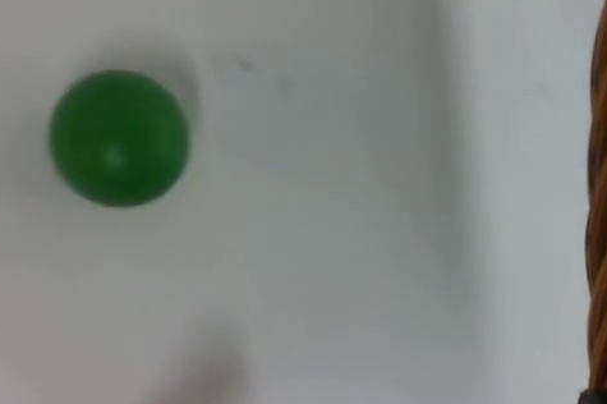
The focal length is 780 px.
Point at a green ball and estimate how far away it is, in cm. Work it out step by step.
Position in the image: (116, 139)
Opposite edges: (49, 138), (189, 138)
Size in pixels = 189 - 49 = 140 px
Real size ≈ 4.4 cm
Distance from the camera = focal length * real size / size in pixels = 780 * 4.4 / 140 = 24.5 cm
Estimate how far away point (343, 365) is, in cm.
32.8
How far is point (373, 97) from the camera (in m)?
0.33
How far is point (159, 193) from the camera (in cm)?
26.2
